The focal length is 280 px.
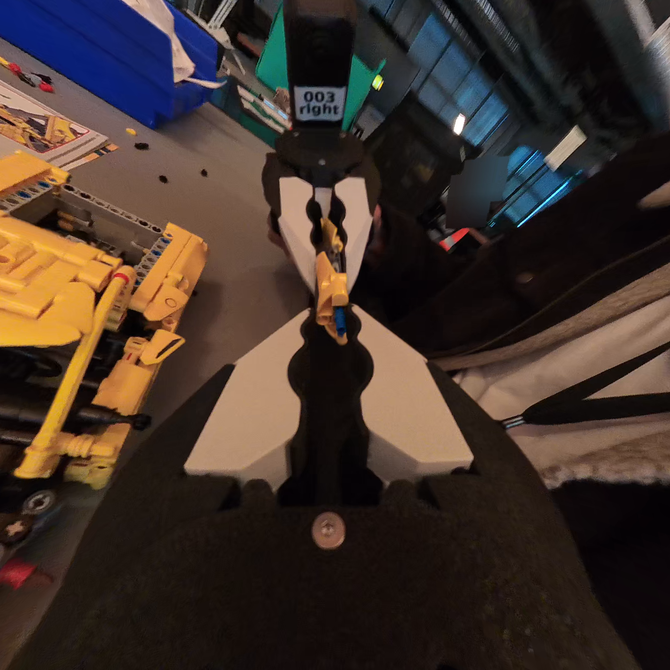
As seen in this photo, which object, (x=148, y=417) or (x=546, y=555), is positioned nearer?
(x=546, y=555)

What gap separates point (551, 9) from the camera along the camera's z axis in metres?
3.38

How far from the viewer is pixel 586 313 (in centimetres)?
26.4

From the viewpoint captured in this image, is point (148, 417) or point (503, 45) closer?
point (148, 417)

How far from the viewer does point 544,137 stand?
4920 mm

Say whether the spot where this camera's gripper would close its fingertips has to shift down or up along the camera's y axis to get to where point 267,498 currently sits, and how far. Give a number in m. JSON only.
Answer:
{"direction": "down", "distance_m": 0.048}

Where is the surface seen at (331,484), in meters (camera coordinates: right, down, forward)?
(-0.002, 0.094, 0.176)

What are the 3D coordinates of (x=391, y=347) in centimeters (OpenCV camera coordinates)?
(2.1, 0.5, 10.3)

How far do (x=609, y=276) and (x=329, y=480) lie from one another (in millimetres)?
308

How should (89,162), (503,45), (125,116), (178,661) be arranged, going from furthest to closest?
(503,45) → (125,116) → (89,162) → (178,661)

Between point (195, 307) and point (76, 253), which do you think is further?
point (195, 307)

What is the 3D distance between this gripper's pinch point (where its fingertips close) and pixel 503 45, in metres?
6.26

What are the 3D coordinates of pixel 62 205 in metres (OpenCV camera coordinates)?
(-0.169, -0.081, 0.175)

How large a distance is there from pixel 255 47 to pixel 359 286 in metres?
2.77

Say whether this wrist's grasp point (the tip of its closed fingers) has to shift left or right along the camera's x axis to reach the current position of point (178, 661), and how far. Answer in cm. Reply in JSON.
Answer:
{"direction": "left", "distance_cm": 2.0}

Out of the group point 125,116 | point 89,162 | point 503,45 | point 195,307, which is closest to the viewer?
point 195,307

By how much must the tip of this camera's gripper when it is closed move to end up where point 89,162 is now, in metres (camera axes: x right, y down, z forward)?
(-0.225, -0.145, 0.106)

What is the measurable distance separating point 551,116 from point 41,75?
671.1 cm

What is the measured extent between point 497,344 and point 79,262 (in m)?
0.35

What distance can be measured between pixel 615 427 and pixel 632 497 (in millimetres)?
60

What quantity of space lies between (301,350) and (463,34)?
22.327 feet

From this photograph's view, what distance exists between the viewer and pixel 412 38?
15.392 feet

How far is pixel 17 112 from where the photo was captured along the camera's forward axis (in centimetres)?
24.3

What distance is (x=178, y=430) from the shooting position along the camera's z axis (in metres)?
0.07

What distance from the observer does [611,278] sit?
260 mm

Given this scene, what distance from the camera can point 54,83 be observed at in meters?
0.30

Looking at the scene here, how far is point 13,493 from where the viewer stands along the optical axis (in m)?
0.10
